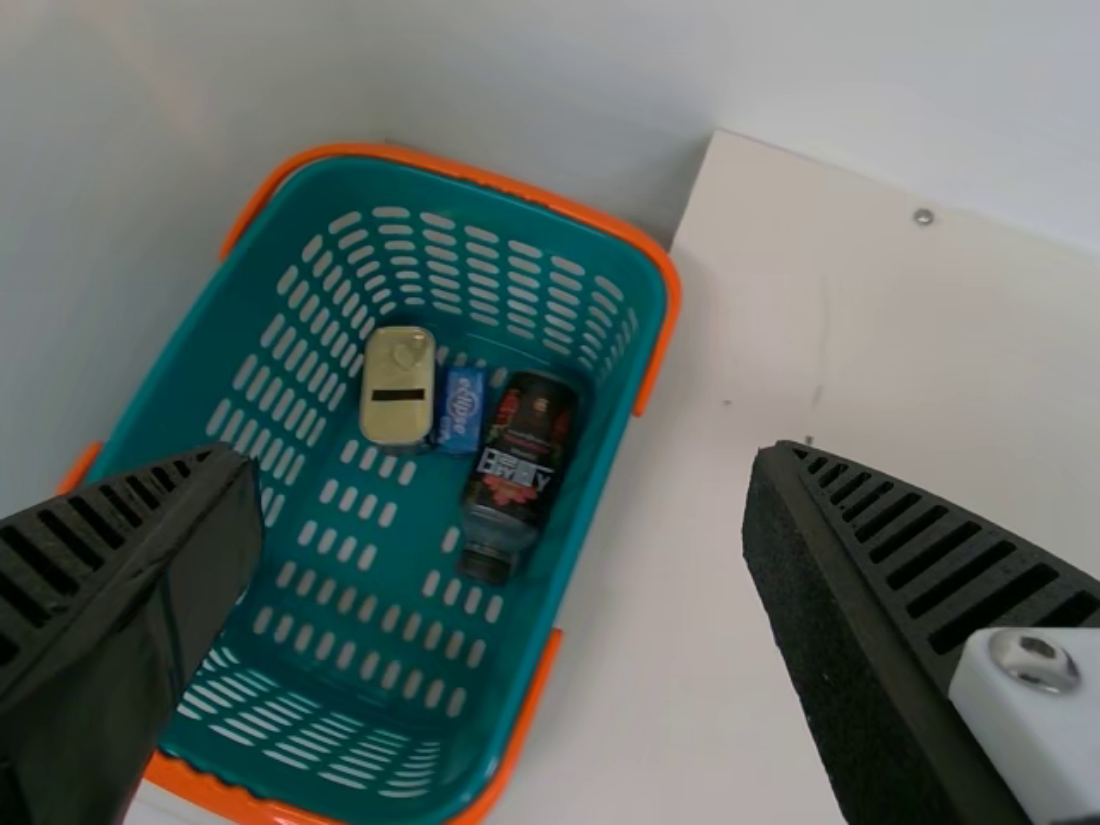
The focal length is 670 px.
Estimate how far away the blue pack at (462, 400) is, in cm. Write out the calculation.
Physical size ≈ 7.5 cm
Opposite edges: (455, 452), (467, 367)
Size in the image = √((467 - 455)² + (452 - 367)²) = 86 px
Distance = focal length × physical size / size in the image = 670 × 7.5 / 86 = 58.4 cm
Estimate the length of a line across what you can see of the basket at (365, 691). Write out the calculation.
Physical size ≈ 25.8 cm
Opposite edges: (125, 410), (569, 572)
Size in the image = √((569 - 125)² + (572 - 410)²) = 473 px
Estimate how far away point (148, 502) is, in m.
0.096
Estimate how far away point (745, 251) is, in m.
0.486
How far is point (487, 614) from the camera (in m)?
0.522
